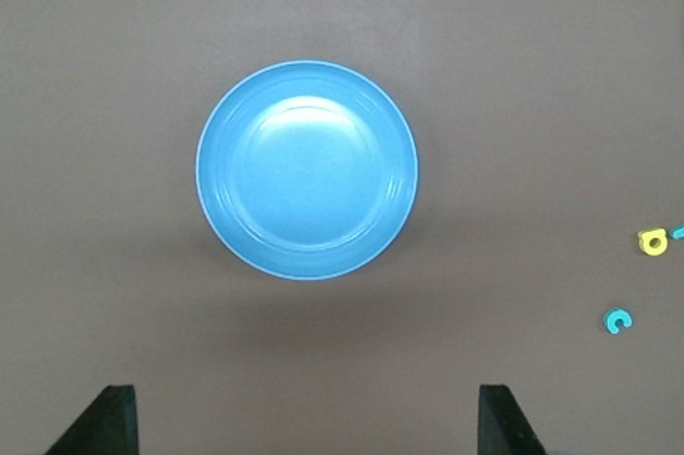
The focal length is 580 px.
In this image, the blue plate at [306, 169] sits on the gripper's left.
The fingertips would draw level with the blue plate after a forward move of 0.378 m.
Aligning the fingers with the blue plate, as seen in the wrist camera, takes a vertical move of 0.037 m up.
